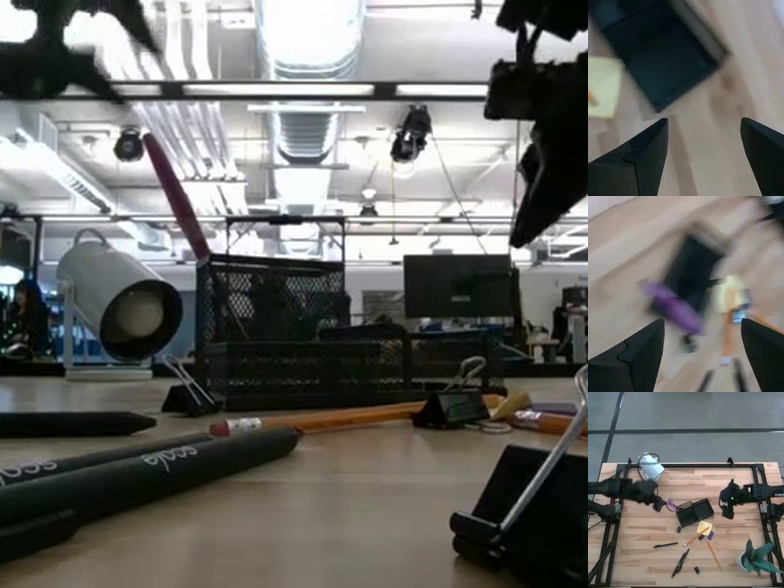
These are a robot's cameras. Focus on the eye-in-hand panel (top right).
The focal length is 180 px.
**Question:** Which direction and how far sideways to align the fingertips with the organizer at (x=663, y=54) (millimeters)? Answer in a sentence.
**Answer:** Seen from the wrist camera, the organizer at (x=663, y=54) is offset from the fingertips by 49 mm left.

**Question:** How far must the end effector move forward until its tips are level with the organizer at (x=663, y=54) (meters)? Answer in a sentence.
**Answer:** To be level with the organizer at (x=663, y=54), the gripper must still advance 0.149 m.

